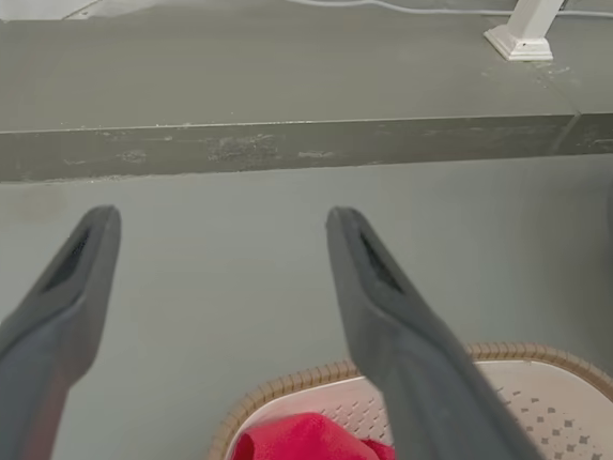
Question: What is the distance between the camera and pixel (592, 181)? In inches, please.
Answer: 29.3 inches

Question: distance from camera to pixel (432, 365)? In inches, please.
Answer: 2.9 inches

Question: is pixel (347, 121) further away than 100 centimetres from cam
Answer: no

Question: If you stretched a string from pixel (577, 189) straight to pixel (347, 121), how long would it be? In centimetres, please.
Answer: 31.9 centimetres

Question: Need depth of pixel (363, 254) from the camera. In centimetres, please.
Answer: 9.2 centimetres

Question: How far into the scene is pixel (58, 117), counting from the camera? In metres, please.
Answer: 0.538 metres

